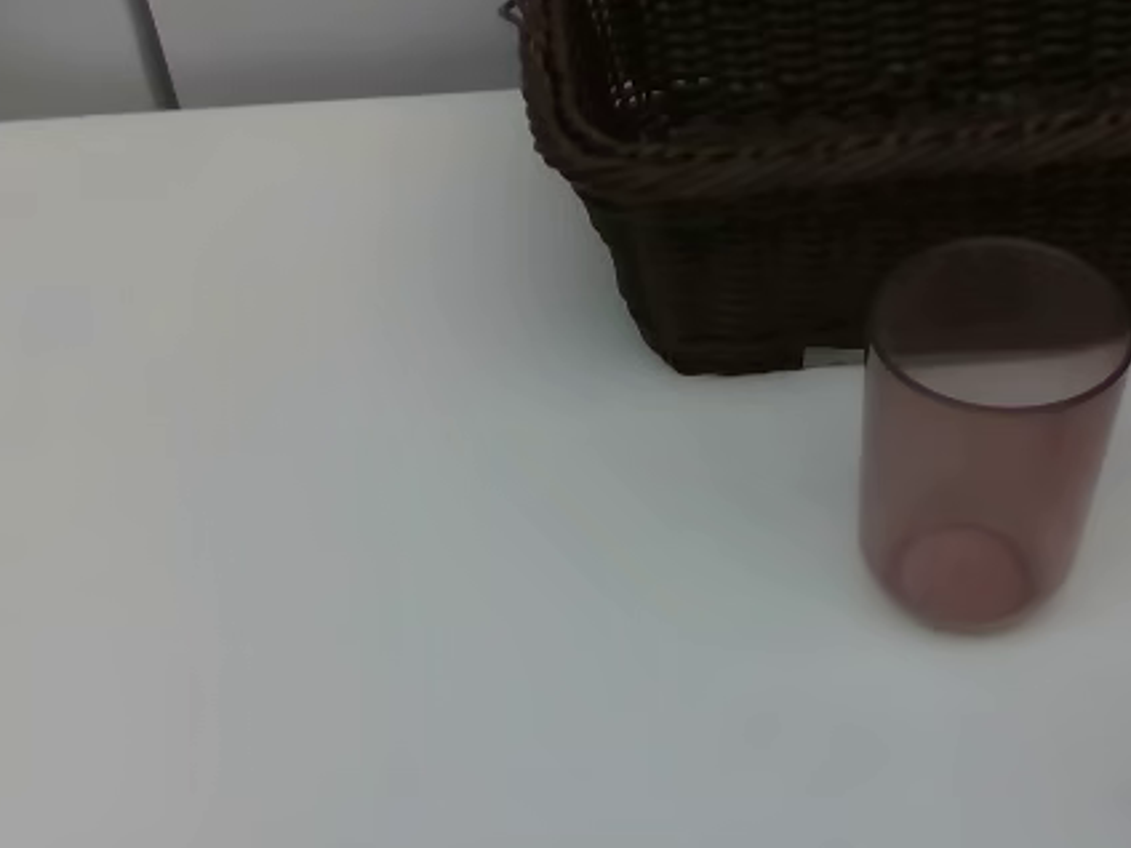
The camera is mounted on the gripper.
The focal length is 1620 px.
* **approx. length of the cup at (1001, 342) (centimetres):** 11.2
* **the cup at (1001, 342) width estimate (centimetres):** 6.5
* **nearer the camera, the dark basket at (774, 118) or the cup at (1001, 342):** cup
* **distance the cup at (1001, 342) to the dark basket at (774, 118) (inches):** 10.3
